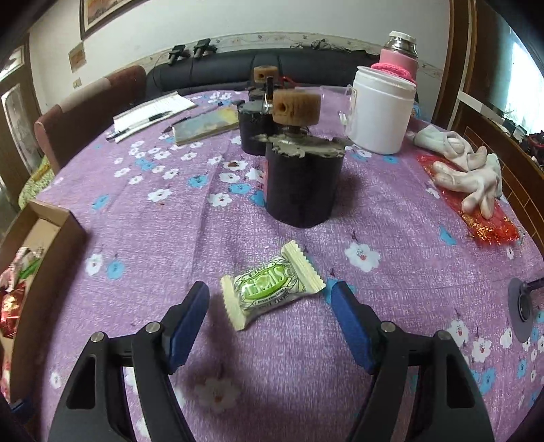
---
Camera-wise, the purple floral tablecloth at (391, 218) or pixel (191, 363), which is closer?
pixel (191, 363)

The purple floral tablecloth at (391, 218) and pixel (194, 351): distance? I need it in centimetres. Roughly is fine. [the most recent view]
18 centimeters

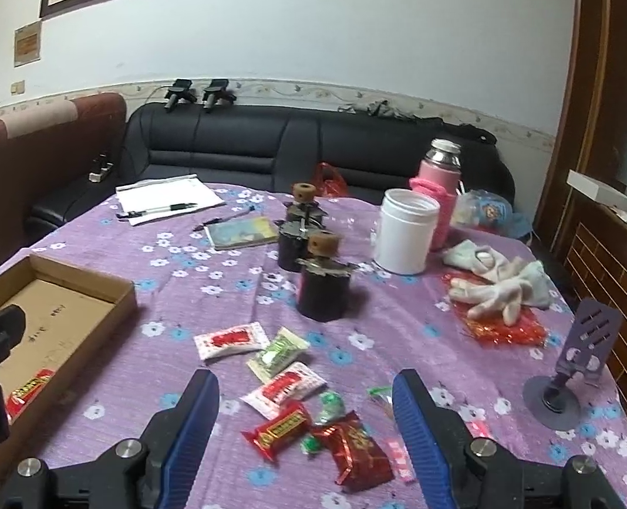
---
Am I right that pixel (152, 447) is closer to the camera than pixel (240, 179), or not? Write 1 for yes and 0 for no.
1

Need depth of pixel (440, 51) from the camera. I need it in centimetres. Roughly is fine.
145 centimeters

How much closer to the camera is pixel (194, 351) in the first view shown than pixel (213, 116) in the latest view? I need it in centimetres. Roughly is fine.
140 centimeters

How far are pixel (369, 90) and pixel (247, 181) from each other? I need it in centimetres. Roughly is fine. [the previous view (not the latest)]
18 centimeters

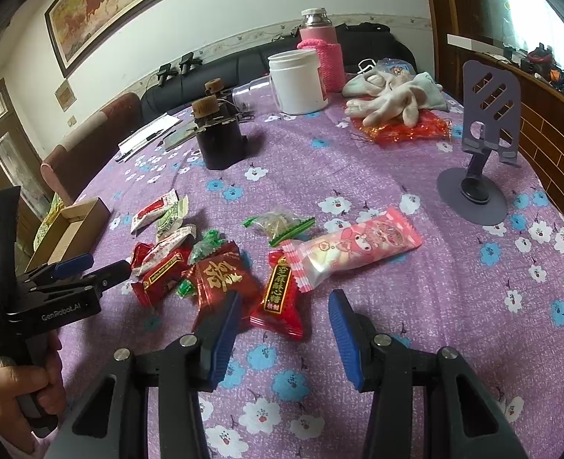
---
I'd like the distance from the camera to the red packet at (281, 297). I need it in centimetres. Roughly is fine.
13 centimeters

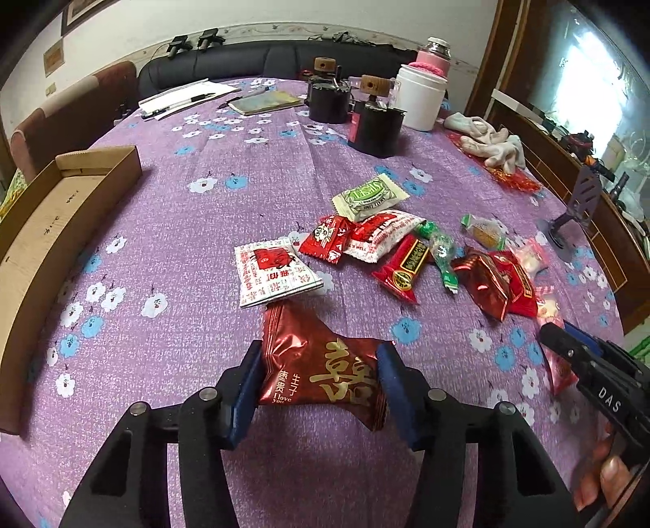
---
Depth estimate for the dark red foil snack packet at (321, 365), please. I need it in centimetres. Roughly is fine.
10 centimeters

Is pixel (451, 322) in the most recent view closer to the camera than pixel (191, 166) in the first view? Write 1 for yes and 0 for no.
1

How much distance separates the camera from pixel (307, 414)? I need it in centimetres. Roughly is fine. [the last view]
11 centimeters

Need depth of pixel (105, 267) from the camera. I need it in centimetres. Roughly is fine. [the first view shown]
13 centimeters

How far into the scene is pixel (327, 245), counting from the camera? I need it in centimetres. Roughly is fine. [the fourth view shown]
16 centimeters

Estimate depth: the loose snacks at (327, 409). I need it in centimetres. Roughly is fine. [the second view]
28 centimeters

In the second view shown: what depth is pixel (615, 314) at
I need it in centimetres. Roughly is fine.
26 centimeters

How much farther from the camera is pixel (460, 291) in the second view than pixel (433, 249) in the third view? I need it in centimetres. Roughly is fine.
32 centimeters

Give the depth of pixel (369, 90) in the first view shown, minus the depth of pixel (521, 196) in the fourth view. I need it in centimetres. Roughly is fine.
-9 centimeters

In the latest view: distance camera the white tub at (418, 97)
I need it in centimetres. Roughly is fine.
29 centimeters

